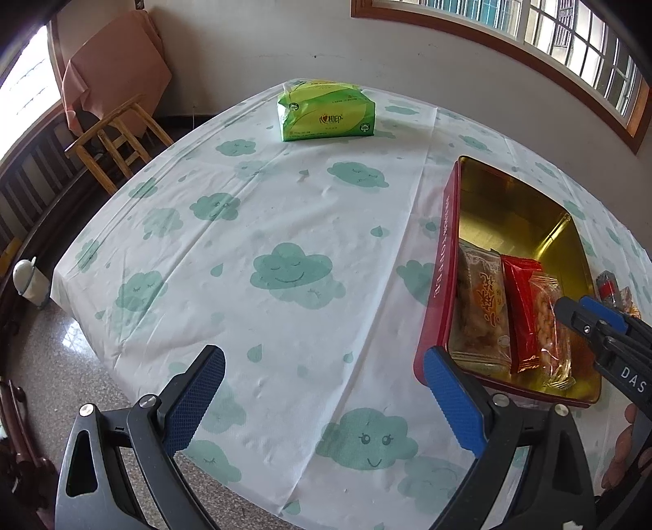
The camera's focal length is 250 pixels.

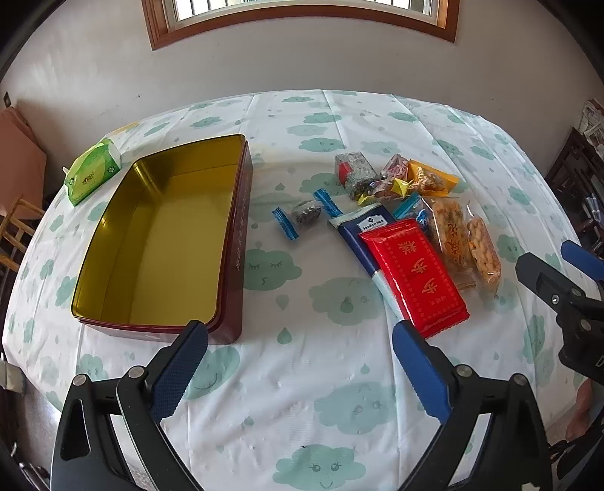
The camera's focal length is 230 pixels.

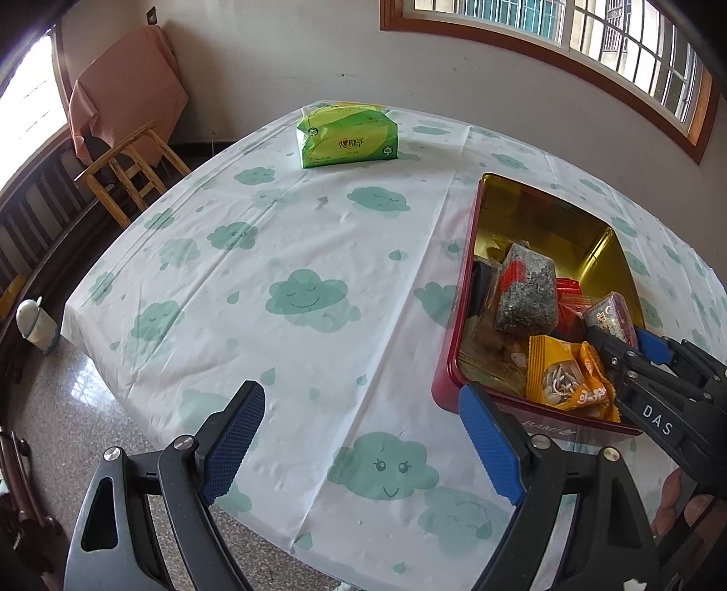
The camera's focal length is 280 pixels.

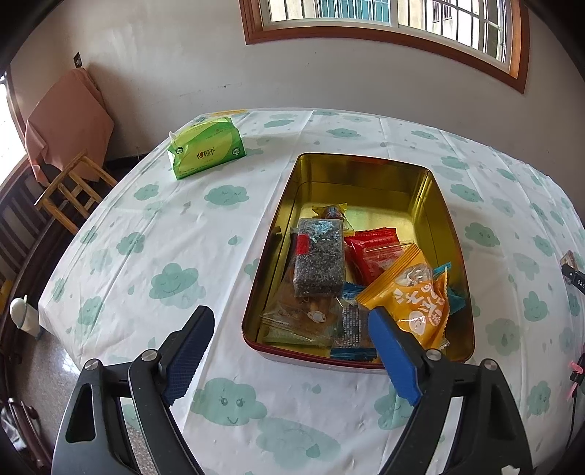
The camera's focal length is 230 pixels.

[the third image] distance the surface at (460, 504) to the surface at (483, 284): 6.4 in.
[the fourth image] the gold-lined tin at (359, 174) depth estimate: 10.8 in.
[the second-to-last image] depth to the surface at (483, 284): 8.1 in.
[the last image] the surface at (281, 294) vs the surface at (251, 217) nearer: The surface at (281, 294).
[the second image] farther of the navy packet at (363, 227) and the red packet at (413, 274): The navy packet.
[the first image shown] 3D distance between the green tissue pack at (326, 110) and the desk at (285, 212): 6.8 in.
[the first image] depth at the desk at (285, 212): 9.5 in.
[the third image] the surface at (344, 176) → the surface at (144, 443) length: 14.1 in.
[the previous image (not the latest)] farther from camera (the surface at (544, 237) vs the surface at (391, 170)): The surface at (391, 170).
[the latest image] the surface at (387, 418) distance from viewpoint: 5.2 in.
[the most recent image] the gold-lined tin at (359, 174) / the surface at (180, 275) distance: 10.0 in.
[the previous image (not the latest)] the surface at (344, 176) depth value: 12.9 in.
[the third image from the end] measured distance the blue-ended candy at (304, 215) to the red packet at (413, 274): 4.5 in.
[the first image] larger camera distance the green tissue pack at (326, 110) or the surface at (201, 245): The green tissue pack at (326, 110).
